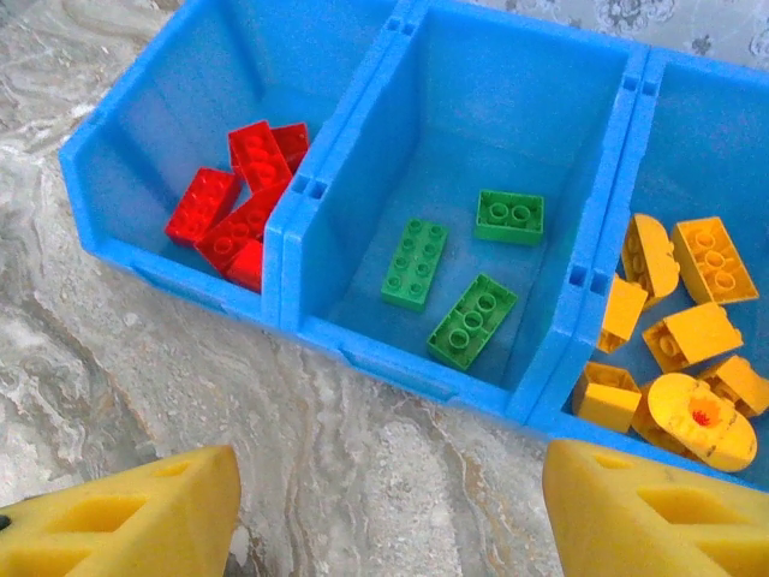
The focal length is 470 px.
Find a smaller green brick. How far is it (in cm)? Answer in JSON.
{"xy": [406, 283], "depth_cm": 33.1}
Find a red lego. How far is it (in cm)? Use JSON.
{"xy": [212, 192], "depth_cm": 36.5}
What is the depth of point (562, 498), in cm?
8.5
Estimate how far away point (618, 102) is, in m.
0.27
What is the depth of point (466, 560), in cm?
28.0
